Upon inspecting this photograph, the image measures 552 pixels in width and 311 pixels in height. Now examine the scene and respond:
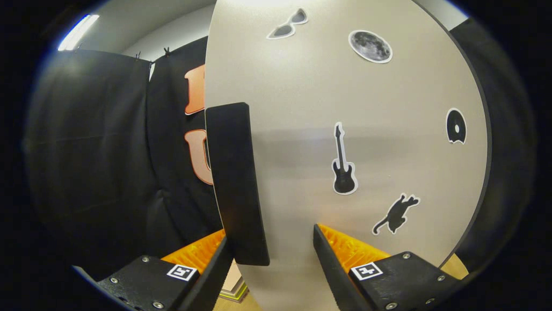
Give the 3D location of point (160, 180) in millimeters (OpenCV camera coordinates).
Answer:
(-658, 164, 837)

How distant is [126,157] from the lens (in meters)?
0.691

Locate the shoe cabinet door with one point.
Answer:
[383,100]

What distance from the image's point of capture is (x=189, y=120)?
2.675ft

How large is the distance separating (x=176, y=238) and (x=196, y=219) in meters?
0.206

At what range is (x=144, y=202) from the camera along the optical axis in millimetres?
728

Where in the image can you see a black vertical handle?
(235, 181)

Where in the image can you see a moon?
(370,45)

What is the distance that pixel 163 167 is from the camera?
0.842 m

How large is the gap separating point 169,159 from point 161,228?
466 millimetres

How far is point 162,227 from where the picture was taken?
0.773 meters

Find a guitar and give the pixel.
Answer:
(343,162)

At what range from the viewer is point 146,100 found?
82.3 cm

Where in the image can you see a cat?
[395,214]

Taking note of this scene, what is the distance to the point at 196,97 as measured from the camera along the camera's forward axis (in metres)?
0.787

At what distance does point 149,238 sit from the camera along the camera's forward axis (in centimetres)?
68.2

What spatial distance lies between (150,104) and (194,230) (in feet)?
2.973

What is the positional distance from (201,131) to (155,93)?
464mm

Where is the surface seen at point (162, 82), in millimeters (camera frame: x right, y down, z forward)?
(-688, -505, 817)
